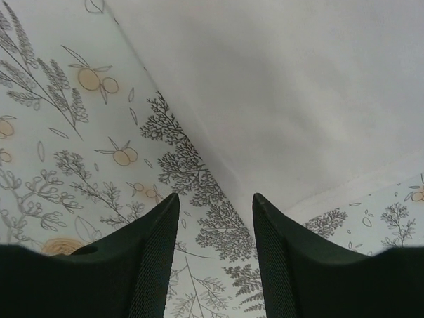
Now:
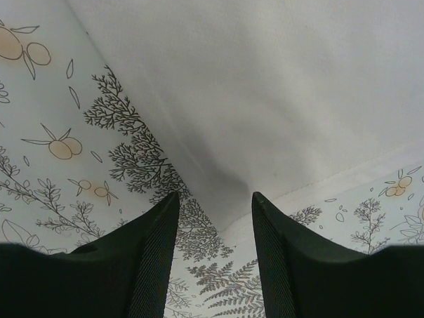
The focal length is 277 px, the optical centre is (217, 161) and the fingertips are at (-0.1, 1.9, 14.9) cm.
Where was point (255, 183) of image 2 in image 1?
[280, 186]
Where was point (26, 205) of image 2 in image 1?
[93, 204]
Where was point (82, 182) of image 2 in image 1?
[136, 185]
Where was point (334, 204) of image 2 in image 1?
[359, 208]
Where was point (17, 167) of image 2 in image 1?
[89, 172]
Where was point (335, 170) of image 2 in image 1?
[355, 174]
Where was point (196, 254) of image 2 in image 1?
[231, 254]
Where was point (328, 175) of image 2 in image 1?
[348, 179]
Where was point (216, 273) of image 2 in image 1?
[250, 275]
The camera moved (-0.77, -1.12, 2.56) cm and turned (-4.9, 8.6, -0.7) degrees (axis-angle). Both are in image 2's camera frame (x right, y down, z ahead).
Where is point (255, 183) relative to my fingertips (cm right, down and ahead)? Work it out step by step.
In image 1: (280, 186)
Lens distortion: small
Corrected for the turn = (280, 186) rotated by (4.9, -8.6, 0.7) degrees = (237, 162)
Parallax in y = 162 - 183 = -21 px
Pixels from centre = 162 - 161 = 1 px
Depth = (focal length · move down - pixels from centre · move ahead) / parallax = (277 · (-1.12) - 1 · 2.56) / (-21) = (-310.24 - 2.56) / (-21) = -312.8 / (-21) = 14.9 cm
Right of the camera = (x - centre x) · depth / focal length = (255 - 217) · 14.9 / 277 = 2.0 cm
Down from the camera = (y - centre y) · depth / focal length = (183 - 161) · 14.9 / 277 = 1.2 cm
Offset = (right, down, depth) - fingertips = (2.0, 1.2, 14.9) - (-0.1, 1.9, 14.9) = (2.1, -0.7, 0.0) cm
If I closed now, would that point be between the fingertips? maybe
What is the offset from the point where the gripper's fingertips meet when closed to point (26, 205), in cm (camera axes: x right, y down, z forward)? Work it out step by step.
In image 1: (93, 204)
Lens distortion: small
Corrected for the turn = (93, 204) rotated by (4.9, -8.6, 0.7) degrees = (40, 181)
Parallax in y = 181 - 205 = -24 px
Pixels from centre = 181 - 161 = 20 px
Depth = (focal length · move down - pixels from centre · move ahead) / parallax = (277 · (-1.12) - 20 · 2.56) / (-24) = (-310.24 - 51.2) / (-24) = -361.44 / (-24) = 15.1 cm
Right of the camera ≈ -10.6 cm
Down from the camera ≈ 2.4 cm
Offset = (right, down, depth) - fingertips = (-10.6, 2.4, 15.1) - (-0.1, 1.9, 14.9) = (-10.5, 0.5, 0.2) cm
If I closed now, would that point be between the fingertips? no
